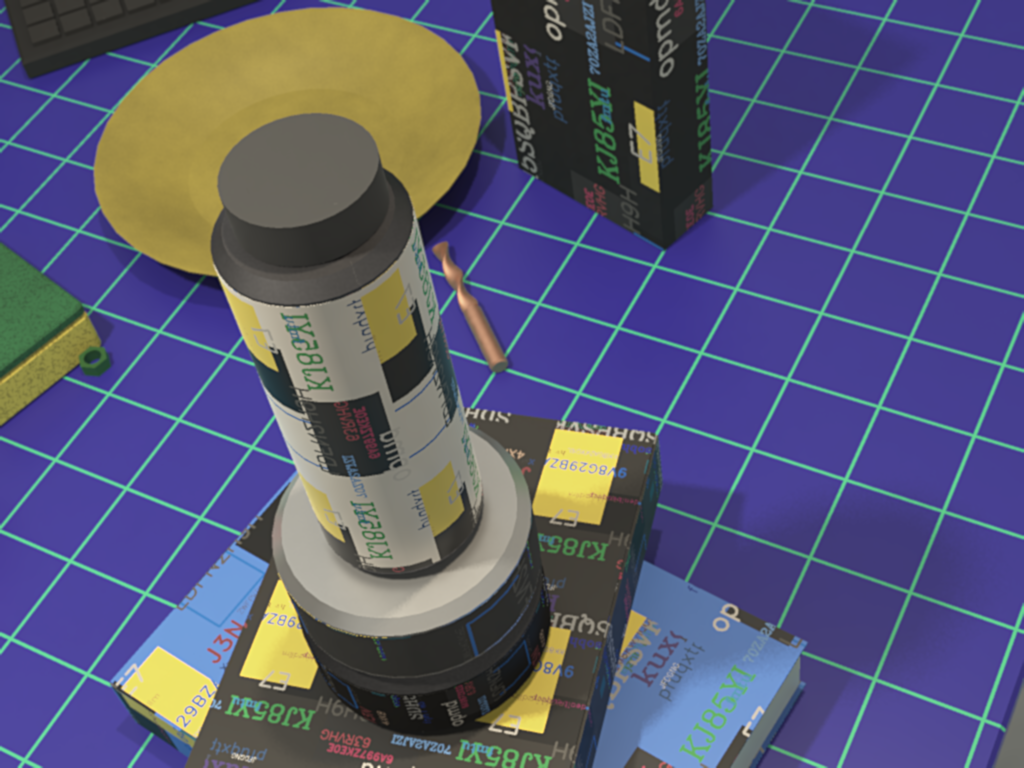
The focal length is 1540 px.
- the can @ column 363, row 391 distance from lens: 40.6 centimetres
- the nut @ column 92, row 356 observed depth: 73.8 centimetres
- distance the plate @ column 268, row 83 to the can @ column 363, row 391: 47.8 centimetres
- the plate @ column 268, row 83 compared to pixel column 719, row 699, nearer: pixel column 719, row 699
- farther from lens, pixel column 105, row 23 or pixel column 217, row 297: pixel column 105, row 23
- pixel column 363, row 62 depth estimate: 83.8 centimetres
